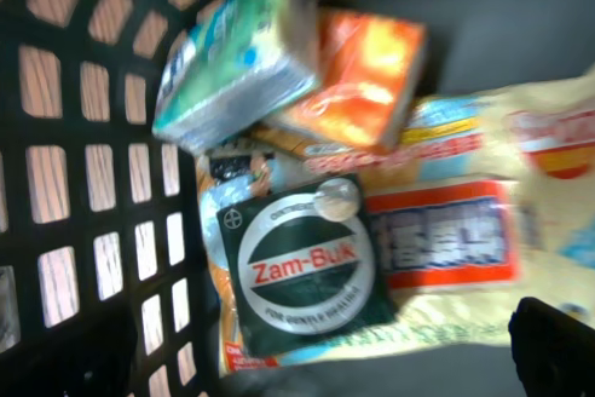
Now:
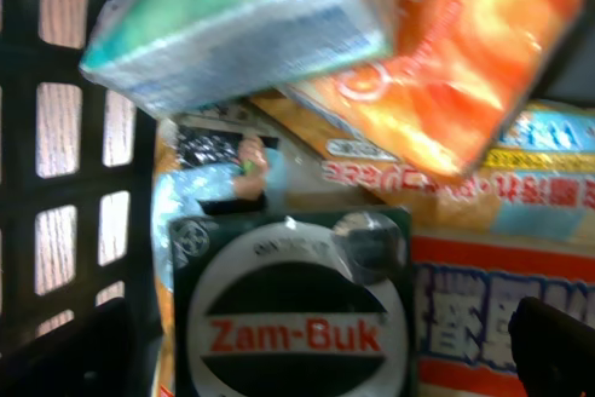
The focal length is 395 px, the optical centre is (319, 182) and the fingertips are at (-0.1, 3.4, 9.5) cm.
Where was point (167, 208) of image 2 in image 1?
[210, 213]
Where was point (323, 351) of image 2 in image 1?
[323, 267]
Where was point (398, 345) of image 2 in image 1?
[366, 250]
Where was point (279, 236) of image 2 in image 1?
[284, 205]
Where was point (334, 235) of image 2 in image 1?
[315, 196]
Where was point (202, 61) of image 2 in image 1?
[223, 110]
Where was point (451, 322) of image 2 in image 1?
[406, 245]
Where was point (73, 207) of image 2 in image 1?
[151, 222]
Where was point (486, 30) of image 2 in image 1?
[375, 61]
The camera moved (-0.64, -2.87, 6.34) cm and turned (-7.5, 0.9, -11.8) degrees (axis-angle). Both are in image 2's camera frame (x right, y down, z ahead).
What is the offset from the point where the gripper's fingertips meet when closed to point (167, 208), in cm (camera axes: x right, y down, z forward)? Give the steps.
Match in image 1: (210, 213)
Lens distortion: small
With the camera's turn undone = (210, 213) rotated by (7.5, -0.9, 11.8) degrees = (204, 138)
Shift in y = 138 - 208 = -70 px
Pixels from centre = 138 - 182 = -44 px
Depth = (focal length · move down - pixels from centre · move ahead) / shift = (395 · (-2.87) - (-44) · 6.34) / (-70) = (-1133.65 - (-278.96)) / (-70) = -854.69 / (-70) = 12.2 cm
Right of the camera = (x - centre x) · depth / focal length = (167 - 319) · 12.2 / 395 = -4.7 cm
Down from the camera = (y - centre y) · depth / focal length = (208 - 182) · 12.2 / 395 = 0.8 cm
From the fingertips = (right, down, depth) - fingertips = (-4.7, 0.8, 12.2) - (-0.1, 3.4, 9.5) = (-4.6, -2.6, 2.7) cm
Between the fingers? no
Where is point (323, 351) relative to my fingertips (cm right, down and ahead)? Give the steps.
Match in image 1: (323, 267)
Lens distortion: small
With the camera's turn undone = (323, 267) rotated by (7.5, -0.9, 11.8) degrees = (305, 213)
Shift in y = 213 - 351 = -138 px
Pixels from centre = 213 - 182 = 31 px
Depth = (focal length · move down - pixels from centre · move ahead) / shift = (395 · (-2.87) - 31 · 6.34) / (-138) = (-1133.65 - 196.54) / (-138) = -1330.19 / (-138) = 9.6 cm
Right of the camera = (x - centre x) · depth / focal length = (323 - 319) · 9.6 / 395 = 0.1 cm
Down from the camera = (y - centre y) · depth / focal length = (351 - 182) · 9.6 / 395 = 4.1 cm
From the fingertips = (right, down, depth) - fingertips = (0.1, 4.1, 9.6) - (-0.1, 3.4, 9.5) = (0.2, 0.7, 0.1) cm
Between the fingers? yes
